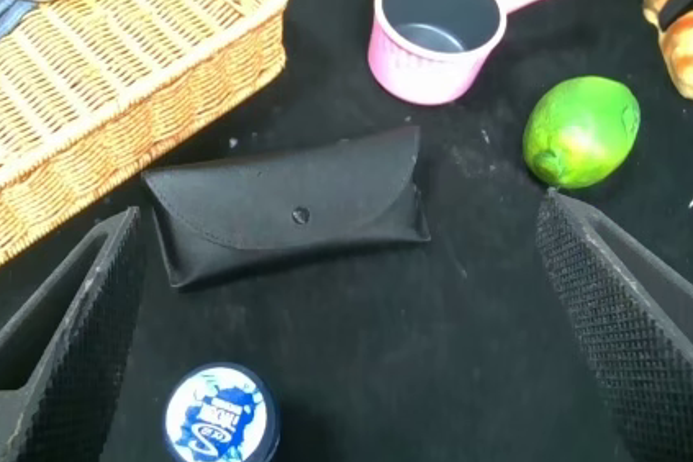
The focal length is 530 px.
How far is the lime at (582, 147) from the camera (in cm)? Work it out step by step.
True span ~ 6.8 cm
Edges: (582, 77), (582, 187)
Span in the image = 187 - 77 = 110 px
Depth = focal length * true span / span in the image = 530 * 6.8 / 110 = 32.8 cm
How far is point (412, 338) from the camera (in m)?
0.313
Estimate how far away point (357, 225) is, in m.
0.316
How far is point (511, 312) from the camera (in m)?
0.322
